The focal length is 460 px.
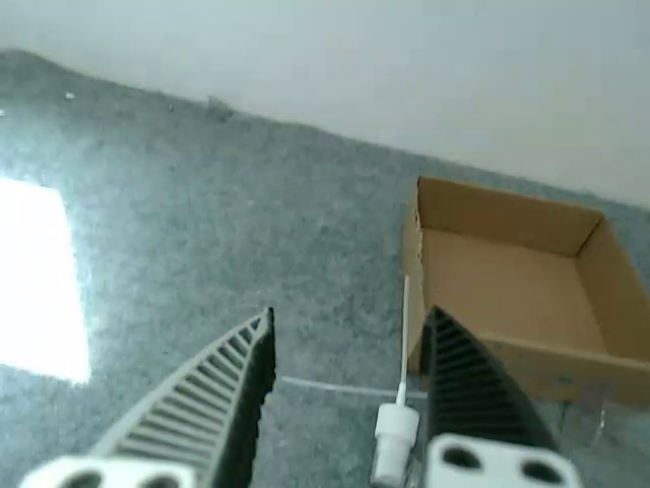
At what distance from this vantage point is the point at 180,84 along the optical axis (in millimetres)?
587

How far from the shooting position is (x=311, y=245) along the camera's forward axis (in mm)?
416

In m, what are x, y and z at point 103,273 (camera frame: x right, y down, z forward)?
(-0.175, 0.020, 0.363)

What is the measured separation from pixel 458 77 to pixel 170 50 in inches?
13.46

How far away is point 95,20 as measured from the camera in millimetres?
549

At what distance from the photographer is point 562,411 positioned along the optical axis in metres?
0.315

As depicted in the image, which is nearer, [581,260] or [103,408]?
[103,408]

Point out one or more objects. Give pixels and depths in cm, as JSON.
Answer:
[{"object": "cardboard box", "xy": [488, 214], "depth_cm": 43.1}, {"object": "loose spray tops", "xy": [395, 438], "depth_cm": 26.0}]

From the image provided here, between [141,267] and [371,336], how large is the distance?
0.193 meters

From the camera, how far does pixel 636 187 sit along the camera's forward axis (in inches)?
21.23

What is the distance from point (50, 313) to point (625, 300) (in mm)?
442

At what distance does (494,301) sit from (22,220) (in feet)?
1.344

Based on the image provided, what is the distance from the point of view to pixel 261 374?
11.1 centimetres

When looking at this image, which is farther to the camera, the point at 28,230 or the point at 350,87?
the point at 350,87

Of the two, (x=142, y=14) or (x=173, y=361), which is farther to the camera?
(x=142, y=14)

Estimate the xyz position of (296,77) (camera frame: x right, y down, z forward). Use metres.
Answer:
(-0.034, -0.202, 0.546)

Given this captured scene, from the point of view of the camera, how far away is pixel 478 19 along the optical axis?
0.459 metres

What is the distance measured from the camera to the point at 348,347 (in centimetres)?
33.7
